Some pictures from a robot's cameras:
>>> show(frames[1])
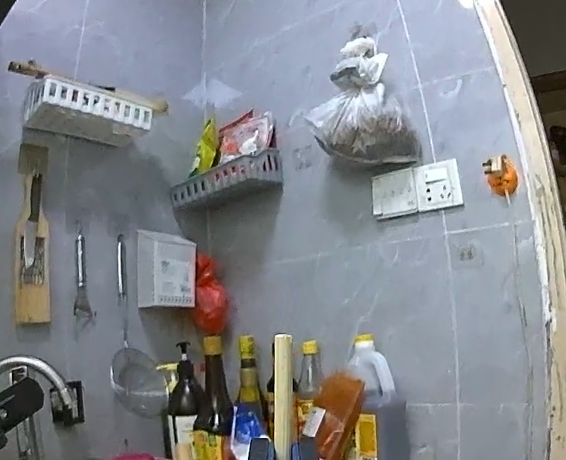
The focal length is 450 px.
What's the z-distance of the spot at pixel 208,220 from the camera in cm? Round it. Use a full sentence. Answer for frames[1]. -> The camera is separated from the spot at pixel 208,220 by 113cm.
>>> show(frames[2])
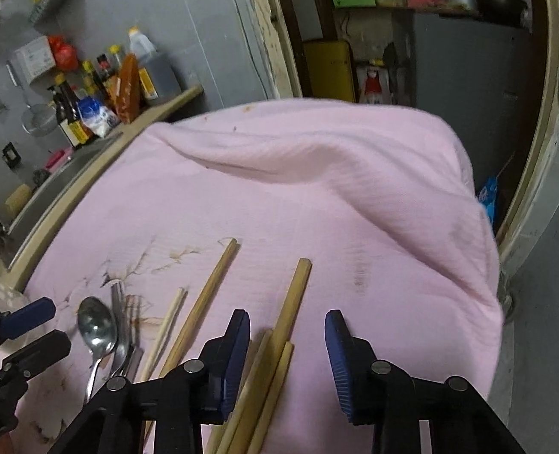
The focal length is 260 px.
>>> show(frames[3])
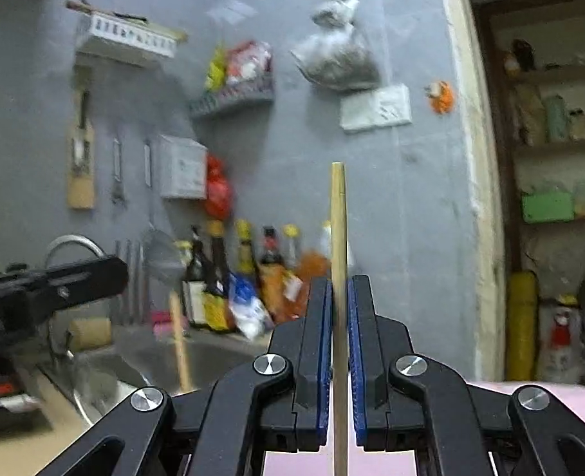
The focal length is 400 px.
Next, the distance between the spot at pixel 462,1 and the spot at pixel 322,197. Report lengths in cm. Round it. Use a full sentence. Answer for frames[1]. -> The distance of the spot at pixel 462,1 from the spot at pixel 322,197 is about 52cm.
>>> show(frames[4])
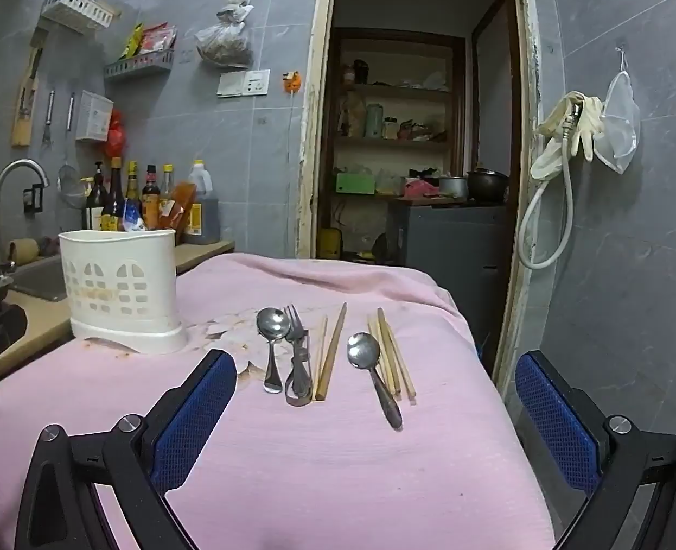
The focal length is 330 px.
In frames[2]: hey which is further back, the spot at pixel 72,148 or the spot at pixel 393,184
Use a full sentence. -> Given the spot at pixel 72,148 and the spot at pixel 393,184, the farther one from the lens is the spot at pixel 72,148.
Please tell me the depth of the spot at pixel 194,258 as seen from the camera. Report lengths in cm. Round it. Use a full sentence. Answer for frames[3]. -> From the look of it, the spot at pixel 194,258 is 100cm from the camera.
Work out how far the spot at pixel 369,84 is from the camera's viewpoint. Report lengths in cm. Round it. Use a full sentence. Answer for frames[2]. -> From the look of it, the spot at pixel 369,84 is 130cm from the camera.
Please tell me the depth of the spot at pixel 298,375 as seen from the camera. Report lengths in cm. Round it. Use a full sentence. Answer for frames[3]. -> The z-distance from the camera to the spot at pixel 298,375 is 8cm.
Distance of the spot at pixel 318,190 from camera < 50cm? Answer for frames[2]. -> Yep
